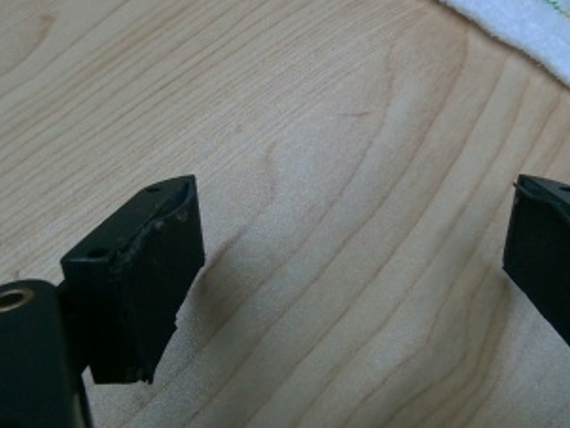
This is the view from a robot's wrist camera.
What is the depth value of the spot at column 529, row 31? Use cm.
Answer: 12.9 cm
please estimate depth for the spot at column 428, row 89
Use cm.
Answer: 12.4 cm
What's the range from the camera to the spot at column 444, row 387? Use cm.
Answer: 9.0 cm
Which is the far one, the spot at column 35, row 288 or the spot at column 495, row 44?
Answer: the spot at column 495, row 44
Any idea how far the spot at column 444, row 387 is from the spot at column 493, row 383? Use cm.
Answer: 1.1 cm
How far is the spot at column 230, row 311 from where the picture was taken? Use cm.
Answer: 10.2 cm
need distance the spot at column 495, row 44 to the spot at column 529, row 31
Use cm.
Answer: 1.3 cm
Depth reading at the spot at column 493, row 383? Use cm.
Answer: 8.9 cm
